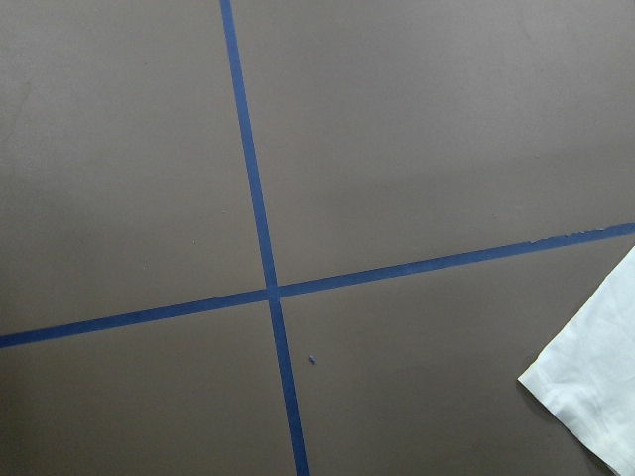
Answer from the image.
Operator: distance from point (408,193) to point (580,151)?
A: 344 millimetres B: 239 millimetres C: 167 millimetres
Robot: C: 167 millimetres
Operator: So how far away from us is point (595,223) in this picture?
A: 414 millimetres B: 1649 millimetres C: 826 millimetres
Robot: A: 414 millimetres
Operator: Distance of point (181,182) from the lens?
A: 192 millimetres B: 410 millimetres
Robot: B: 410 millimetres
